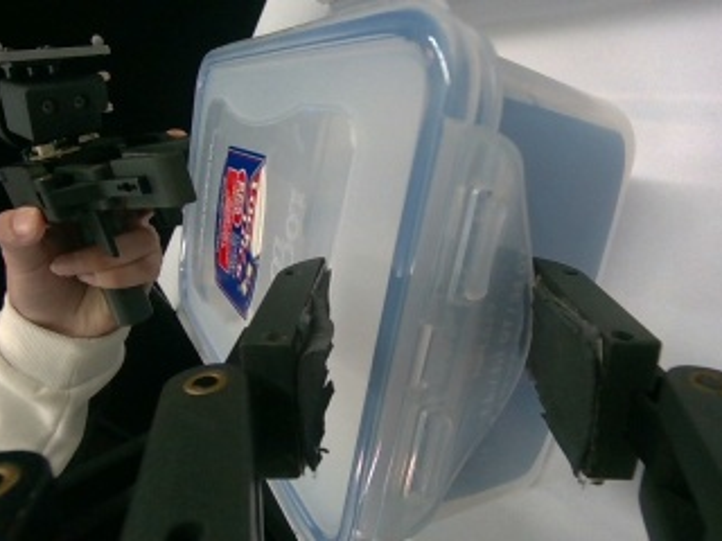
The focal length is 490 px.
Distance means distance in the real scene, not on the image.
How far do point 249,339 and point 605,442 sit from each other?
54 mm

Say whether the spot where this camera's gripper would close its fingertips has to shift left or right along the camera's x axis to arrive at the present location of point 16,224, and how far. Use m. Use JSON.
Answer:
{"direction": "left", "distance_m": 0.185}

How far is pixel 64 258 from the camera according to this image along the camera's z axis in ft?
0.93

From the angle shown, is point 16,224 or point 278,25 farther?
point 278,25

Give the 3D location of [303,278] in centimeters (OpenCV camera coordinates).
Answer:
(-1.0, 0.1, 8.9)

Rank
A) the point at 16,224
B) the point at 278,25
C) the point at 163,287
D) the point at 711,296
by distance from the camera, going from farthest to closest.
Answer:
the point at 163,287 > the point at 278,25 > the point at 16,224 > the point at 711,296

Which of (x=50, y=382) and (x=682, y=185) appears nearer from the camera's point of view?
(x=682, y=185)

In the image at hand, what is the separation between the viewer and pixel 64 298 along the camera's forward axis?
30.6 cm

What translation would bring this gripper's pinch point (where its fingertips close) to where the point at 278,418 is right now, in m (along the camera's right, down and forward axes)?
(-0.026, 0.015, -0.041)

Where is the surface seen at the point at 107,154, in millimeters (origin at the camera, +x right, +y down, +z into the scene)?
(-142, -65, 281)

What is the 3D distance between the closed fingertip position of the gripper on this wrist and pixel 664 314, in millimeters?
69

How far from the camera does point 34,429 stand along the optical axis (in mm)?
334

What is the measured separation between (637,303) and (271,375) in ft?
0.36

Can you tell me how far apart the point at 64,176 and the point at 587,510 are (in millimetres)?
257

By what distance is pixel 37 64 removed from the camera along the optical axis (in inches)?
10.44

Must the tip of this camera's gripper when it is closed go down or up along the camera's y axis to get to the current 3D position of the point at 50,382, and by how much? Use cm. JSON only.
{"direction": "down", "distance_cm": 6.6}

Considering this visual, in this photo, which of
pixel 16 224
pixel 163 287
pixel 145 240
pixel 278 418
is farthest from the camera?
pixel 163 287

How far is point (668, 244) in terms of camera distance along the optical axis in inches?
5.17

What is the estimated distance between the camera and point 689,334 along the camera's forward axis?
0.12m

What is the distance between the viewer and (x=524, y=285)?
3.64 inches

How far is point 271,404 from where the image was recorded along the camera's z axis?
0.07 m

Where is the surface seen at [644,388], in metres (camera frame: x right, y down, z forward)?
(0.041, 0.017, 0.068)

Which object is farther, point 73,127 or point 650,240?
point 73,127

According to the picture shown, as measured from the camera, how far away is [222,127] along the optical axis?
22.9cm

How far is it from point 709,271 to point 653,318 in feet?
0.06

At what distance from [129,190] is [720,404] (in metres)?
0.24
